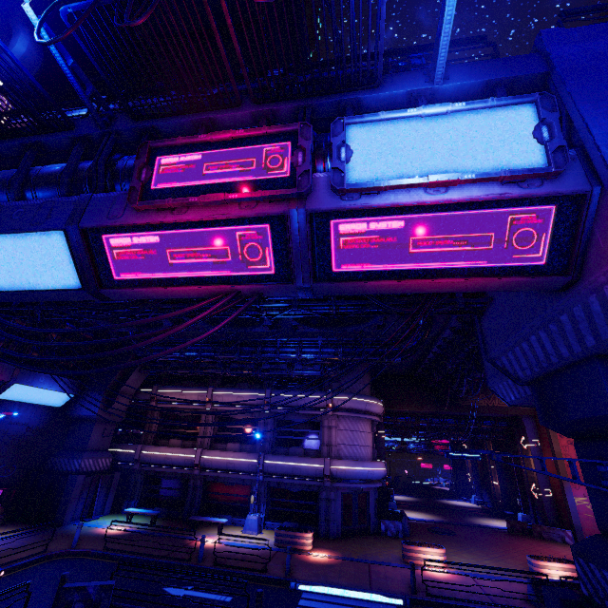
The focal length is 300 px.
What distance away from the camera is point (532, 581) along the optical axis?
1278cm

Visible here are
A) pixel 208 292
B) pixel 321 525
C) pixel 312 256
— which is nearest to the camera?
pixel 312 256

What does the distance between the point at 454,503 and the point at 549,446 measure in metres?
18.1

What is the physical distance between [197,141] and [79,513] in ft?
83.6

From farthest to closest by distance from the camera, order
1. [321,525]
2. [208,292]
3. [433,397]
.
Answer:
[433,397] > [321,525] > [208,292]

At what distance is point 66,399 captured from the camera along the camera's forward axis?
74.4ft

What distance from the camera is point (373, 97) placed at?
260 inches

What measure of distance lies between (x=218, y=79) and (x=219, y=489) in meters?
25.2

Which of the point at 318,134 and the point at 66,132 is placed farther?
the point at 66,132

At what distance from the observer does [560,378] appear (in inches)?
286

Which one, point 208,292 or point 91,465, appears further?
point 91,465

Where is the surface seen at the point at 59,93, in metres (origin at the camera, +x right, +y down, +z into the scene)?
(-30.45, -26.19, 37.84)

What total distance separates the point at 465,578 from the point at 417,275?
17.8 meters

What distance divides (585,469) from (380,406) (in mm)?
18228

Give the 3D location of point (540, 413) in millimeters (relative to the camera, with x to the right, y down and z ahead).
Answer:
(6316, 2935, 8133)

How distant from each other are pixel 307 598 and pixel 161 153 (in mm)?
16595

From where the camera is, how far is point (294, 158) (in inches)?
228

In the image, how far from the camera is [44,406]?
21.5 metres

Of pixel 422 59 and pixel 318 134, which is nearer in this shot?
pixel 318 134

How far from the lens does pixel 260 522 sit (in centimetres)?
2066

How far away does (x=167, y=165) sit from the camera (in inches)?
249

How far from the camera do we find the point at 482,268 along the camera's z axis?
5629mm

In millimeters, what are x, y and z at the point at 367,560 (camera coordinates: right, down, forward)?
(3396, 13816, 16344)
